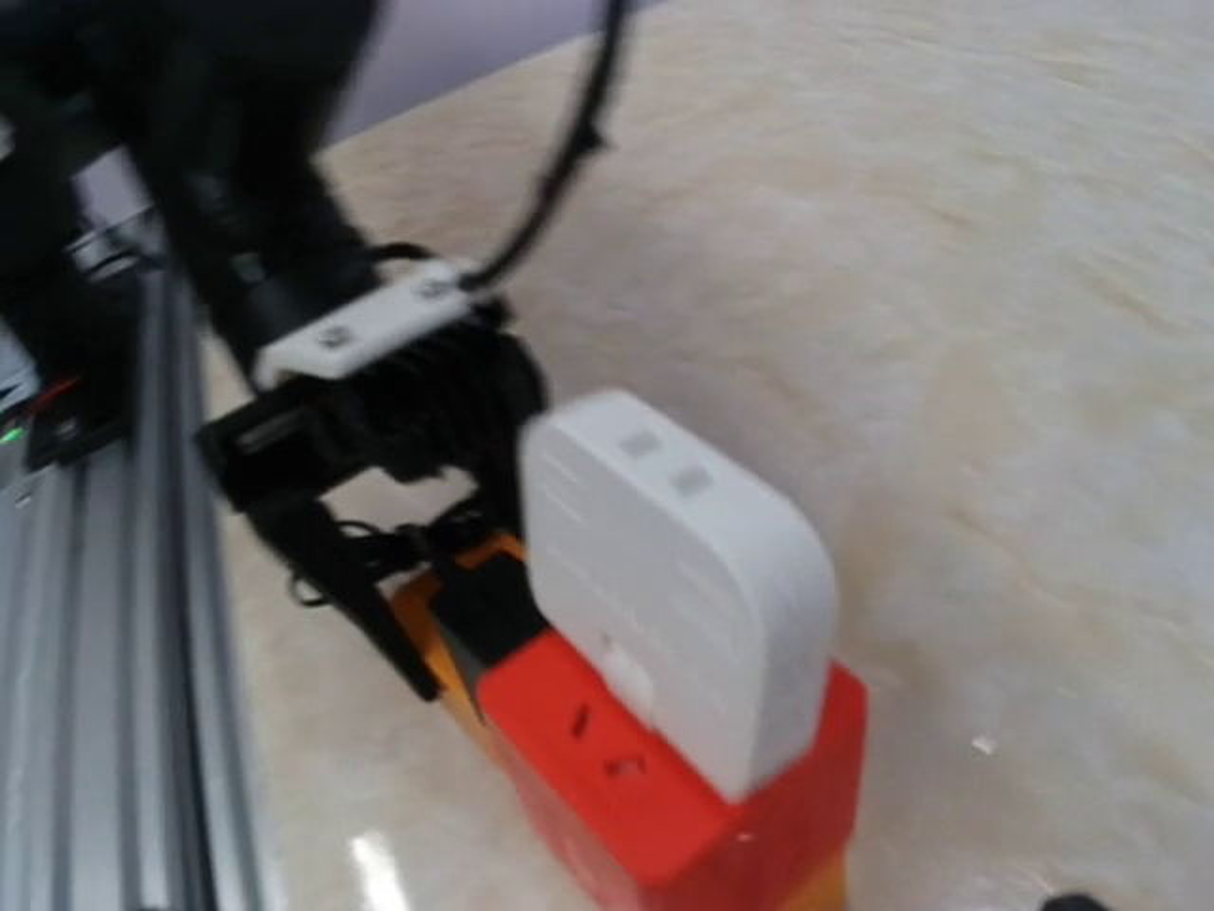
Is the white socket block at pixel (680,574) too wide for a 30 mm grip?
yes
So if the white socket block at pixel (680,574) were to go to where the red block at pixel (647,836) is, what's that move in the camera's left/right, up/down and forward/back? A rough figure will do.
4 mm to the left, then 49 mm down, then 15 mm forward
